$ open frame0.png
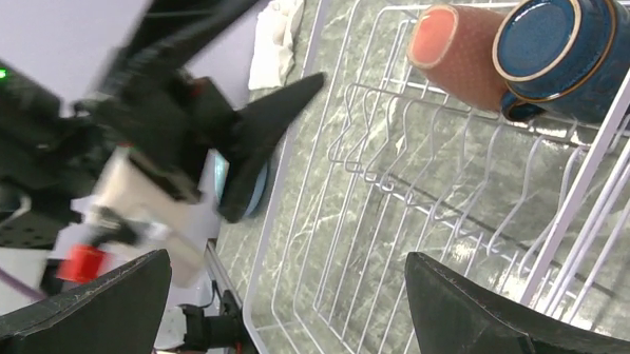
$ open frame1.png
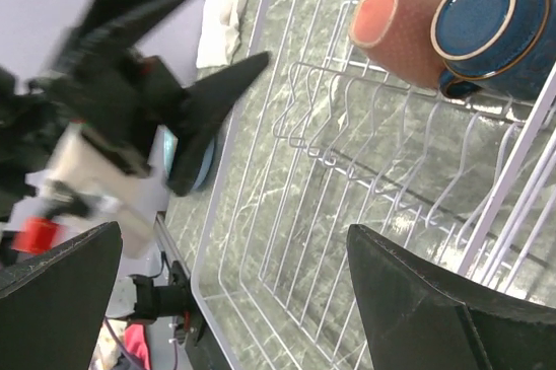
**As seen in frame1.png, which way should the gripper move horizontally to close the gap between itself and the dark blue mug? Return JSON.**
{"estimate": "right"}

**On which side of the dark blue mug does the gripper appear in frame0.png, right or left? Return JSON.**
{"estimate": "left"}

